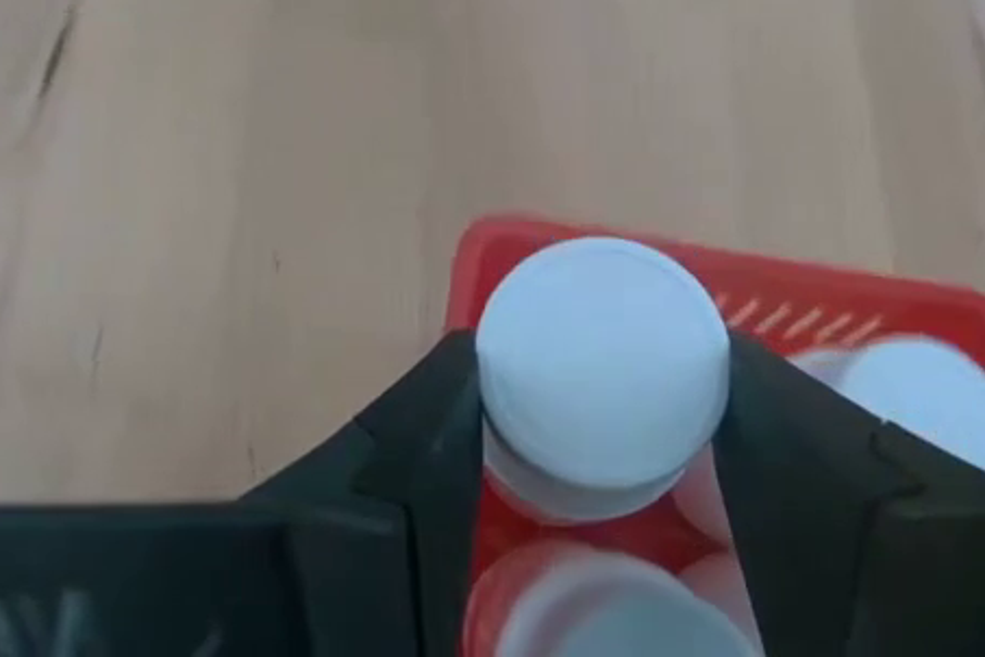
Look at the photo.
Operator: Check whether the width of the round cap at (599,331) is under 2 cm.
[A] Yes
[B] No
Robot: [B]
